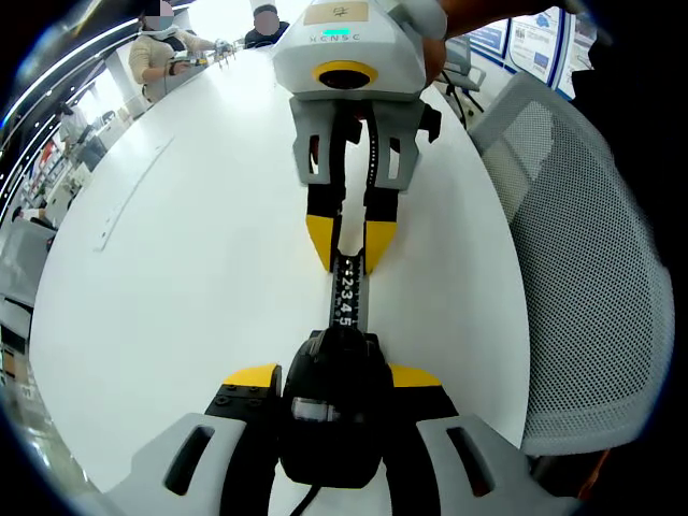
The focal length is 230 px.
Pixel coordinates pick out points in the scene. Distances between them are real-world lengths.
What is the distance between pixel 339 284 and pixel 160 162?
1.420ft

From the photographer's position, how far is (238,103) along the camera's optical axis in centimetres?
38.4

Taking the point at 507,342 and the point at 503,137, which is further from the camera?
the point at 503,137

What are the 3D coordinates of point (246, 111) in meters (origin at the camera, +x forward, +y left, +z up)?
(0.353, 0.186, 0.306)

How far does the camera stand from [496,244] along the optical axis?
194 mm

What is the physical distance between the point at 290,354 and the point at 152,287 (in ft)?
0.60

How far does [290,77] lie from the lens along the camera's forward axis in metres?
0.08

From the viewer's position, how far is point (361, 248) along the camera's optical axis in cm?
18.9

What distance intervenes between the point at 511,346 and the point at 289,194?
10.53 inches

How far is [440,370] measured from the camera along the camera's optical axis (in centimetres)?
15.0

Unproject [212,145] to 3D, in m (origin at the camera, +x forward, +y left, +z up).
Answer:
(0.304, 0.215, 0.201)

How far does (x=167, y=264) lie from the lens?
0.668ft

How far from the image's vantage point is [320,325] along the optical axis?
0.562 feet

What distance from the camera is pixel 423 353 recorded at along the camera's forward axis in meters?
0.16

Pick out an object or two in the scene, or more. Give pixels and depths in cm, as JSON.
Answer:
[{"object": "tape measure", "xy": [332, 425], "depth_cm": 6.7}]

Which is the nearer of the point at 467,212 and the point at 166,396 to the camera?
the point at 166,396

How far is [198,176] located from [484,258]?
0.37 metres

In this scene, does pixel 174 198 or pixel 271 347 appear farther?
pixel 174 198
